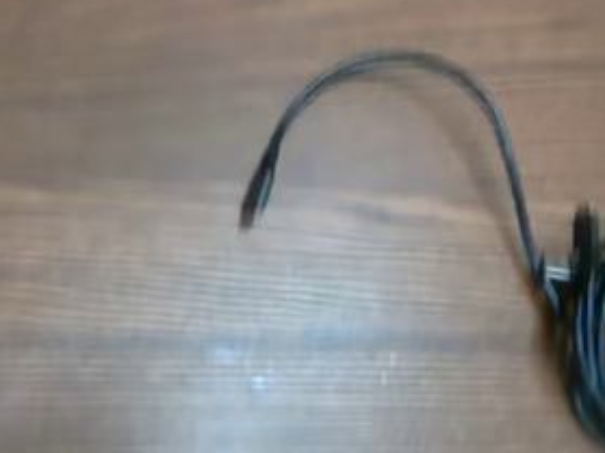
What's the depth to the coil located at (597, 363)? Answer in a sentence. Answer: The coil located at (597, 363) has a depth from the camera of 334 millimeters.
From where this photo was taken, how far away is the spot at pixel (211, 406)? Answer in a sentence. Answer: From the look of it, the spot at pixel (211, 406) is 315 millimeters from the camera.
How far do you reckon the coil located at (597, 363) is from the spot at pixel (178, 79)? Answer in a sentence. Answer: The distance separating the coil located at (597, 363) and the spot at pixel (178, 79) is roughly 250 millimeters.
What depth would a depth sensor at the camera report for the spot at pixel (408, 300)? Answer in a sentence. Answer: From the look of it, the spot at pixel (408, 300) is 351 millimeters from the camera.
The spot at pixel (178, 79) or the spot at pixel (571, 70): which one is farther away from the camera? Answer in a sentence. Answer: In terms of distance to the camera, between the spot at pixel (178, 79) and the spot at pixel (571, 70) the larger belongs to the spot at pixel (571, 70).
The spot at pixel (599, 180) is how far from the camera? Answer in a sentence. Answer: The distance between the camera and the spot at pixel (599, 180) comes out to 399 millimeters.
Find the distance between the spot at pixel (96, 83) and the camera. Answer in a sentence. Answer: From the viewpoint of this photo, the spot at pixel (96, 83) is 352 millimeters away.
